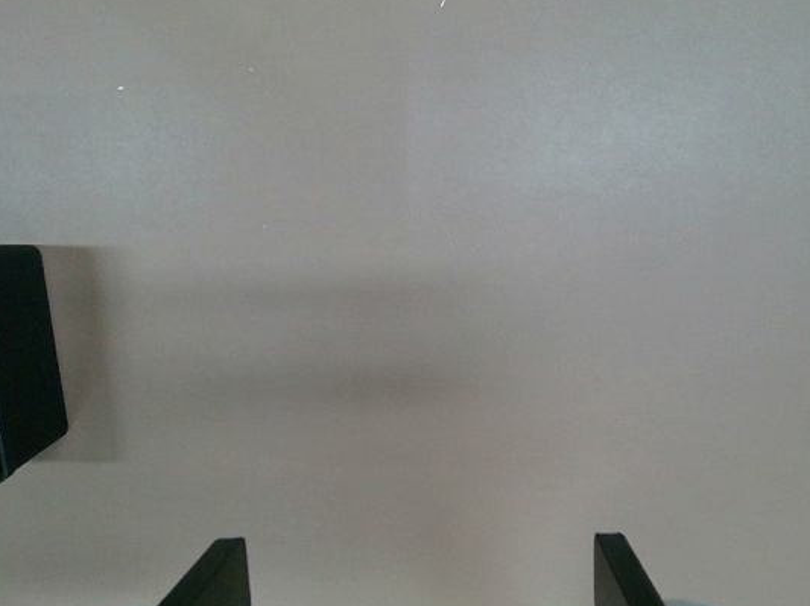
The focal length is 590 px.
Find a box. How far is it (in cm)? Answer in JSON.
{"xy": [15, 353], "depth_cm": 59.3}
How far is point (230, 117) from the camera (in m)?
0.597
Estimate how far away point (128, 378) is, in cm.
66.7
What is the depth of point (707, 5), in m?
0.546
